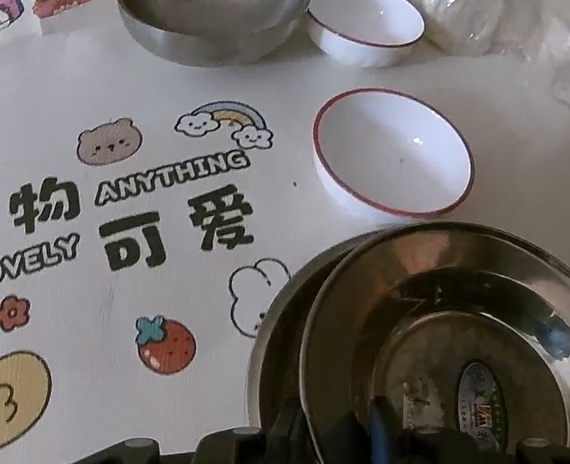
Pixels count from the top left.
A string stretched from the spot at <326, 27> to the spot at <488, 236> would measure 0.186m.
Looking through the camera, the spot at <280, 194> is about 0.272m away.
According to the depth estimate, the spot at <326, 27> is 0.305m from the camera.
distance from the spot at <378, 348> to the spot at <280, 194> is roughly 0.122m
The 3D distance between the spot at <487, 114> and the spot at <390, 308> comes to 0.225m.
